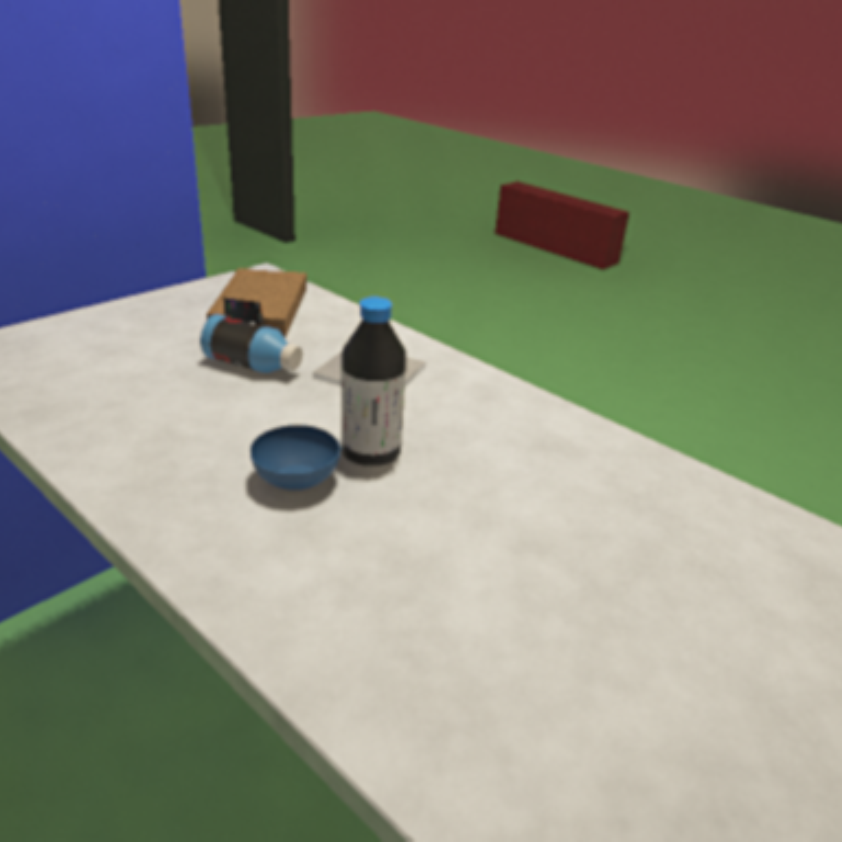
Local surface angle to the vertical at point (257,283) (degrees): 90°
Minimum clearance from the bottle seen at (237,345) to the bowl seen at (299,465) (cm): 15.2 centimetres
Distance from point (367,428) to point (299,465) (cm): 8.0 centimetres
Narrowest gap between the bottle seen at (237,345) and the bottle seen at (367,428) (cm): 13.7 centimetres
